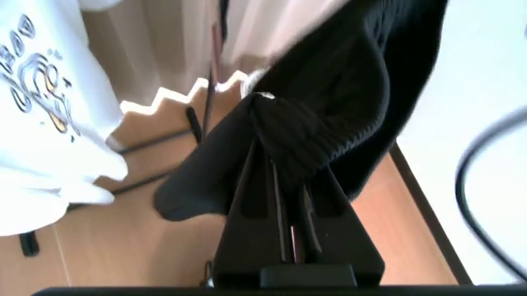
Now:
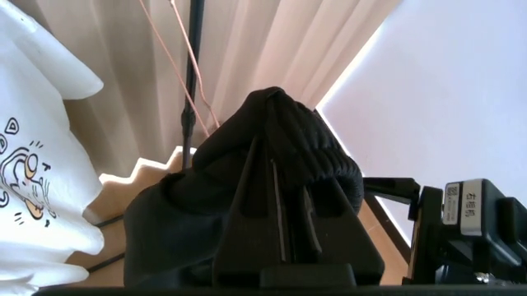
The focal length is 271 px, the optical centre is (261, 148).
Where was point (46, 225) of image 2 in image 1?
[71, 141]
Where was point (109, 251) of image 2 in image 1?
[133, 178]
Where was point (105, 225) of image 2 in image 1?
[128, 152]
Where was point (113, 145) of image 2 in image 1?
[134, 71]
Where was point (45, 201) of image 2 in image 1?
[69, 119]
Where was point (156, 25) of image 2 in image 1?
out of view
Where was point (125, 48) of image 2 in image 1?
out of view
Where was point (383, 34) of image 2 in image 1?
out of view
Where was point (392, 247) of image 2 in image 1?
[409, 201]
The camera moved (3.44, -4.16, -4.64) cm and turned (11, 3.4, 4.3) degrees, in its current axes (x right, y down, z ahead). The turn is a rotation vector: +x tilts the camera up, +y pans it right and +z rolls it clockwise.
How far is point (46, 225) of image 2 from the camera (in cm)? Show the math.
Same point in image 1: (71, 141)
Lens distortion: small
With the camera's turn undone = (71, 141) rotated by (-11, -3.4, -4.3) degrees = (44, 210)
Parallax in y = 210 - 225 = -15 px
Pixels from centre = 210 - 148 = 62 px
Depth = (focal length * move down - pixels from centre * move ahead) / parallax = (271 * (-4.16) - 62 * (-4.64)) / (-15) = (-1127.36 - (-287.68)) / (-15) = -839.68 / (-15) = 56.0 cm
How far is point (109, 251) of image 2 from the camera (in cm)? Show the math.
Same point in image 1: (133, 178)
Lens distortion: small
With the camera's turn undone = (133, 178) rotated by (-11, -3.4, -4.3) degrees = (111, 245)
Parallax in y = 245 - 251 = -6 px, too small to triangulate
Estimated depth: about 115.7 cm
